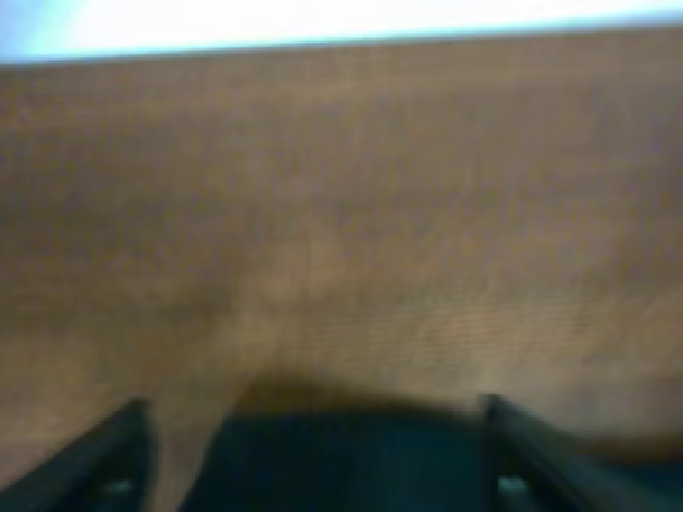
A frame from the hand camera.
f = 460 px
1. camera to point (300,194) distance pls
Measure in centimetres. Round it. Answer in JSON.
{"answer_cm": 18}
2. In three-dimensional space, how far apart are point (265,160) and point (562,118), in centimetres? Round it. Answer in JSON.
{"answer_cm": 13}
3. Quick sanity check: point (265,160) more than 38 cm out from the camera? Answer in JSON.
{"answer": false}
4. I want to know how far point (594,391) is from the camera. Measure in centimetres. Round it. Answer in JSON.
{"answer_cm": 17}
